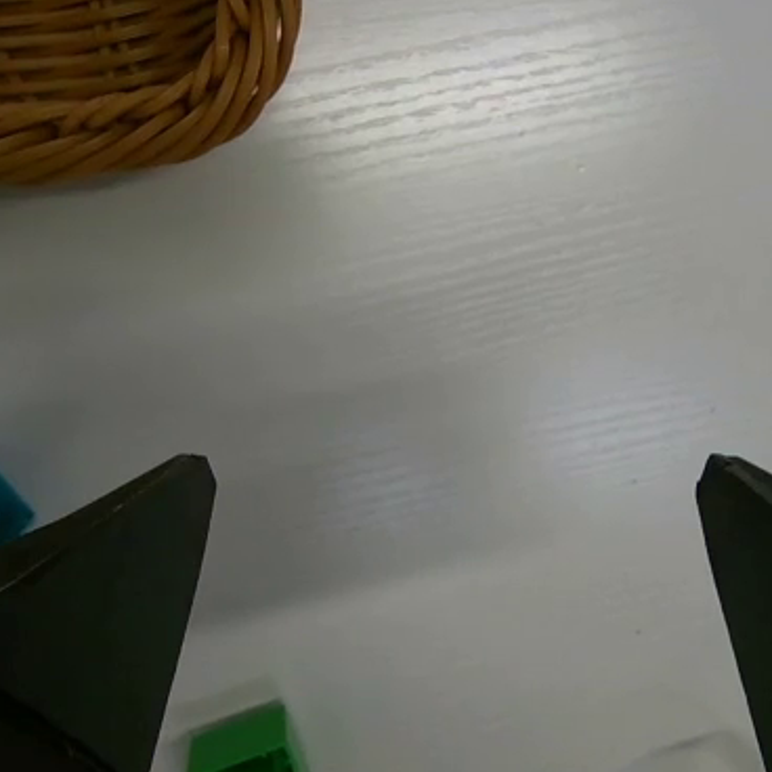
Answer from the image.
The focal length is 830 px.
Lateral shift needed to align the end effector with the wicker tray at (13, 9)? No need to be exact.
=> Left 11 cm.
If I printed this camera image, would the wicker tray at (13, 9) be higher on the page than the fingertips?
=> Yes.
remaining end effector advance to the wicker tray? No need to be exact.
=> 12 cm.
